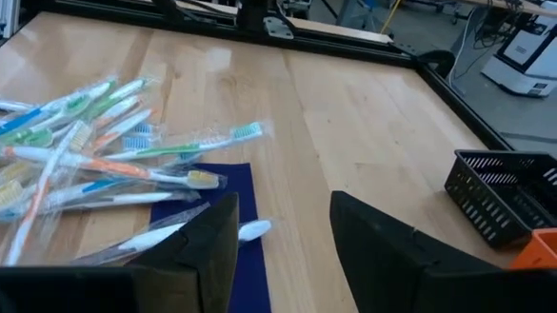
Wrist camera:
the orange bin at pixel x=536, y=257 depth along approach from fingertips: 13 centimetres
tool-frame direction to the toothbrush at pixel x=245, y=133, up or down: down
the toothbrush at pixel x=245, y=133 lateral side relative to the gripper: left
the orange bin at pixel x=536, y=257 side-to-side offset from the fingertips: 24 centimetres to the right
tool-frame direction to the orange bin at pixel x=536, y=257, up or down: down
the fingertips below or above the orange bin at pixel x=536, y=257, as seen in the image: above
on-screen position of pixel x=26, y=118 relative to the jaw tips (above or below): above
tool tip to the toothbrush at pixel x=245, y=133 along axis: 21 centimetres
